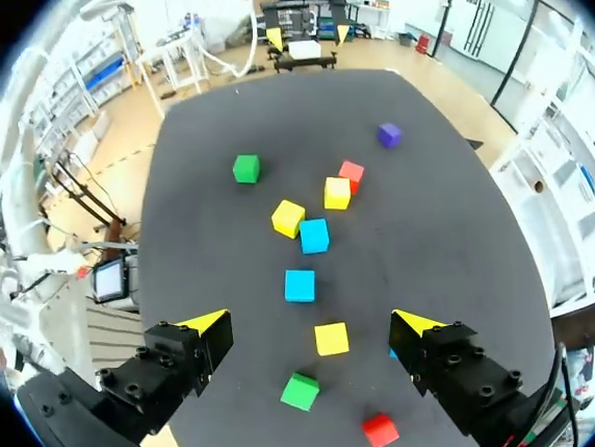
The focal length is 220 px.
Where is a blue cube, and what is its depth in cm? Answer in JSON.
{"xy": [299, 280], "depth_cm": 22.4}
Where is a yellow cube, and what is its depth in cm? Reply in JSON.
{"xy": [287, 217], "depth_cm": 25.4}
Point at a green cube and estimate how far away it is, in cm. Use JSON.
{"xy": [302, 390], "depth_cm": 17.6}
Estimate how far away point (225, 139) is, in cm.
34.9
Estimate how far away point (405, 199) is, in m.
0.310
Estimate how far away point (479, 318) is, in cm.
23.8
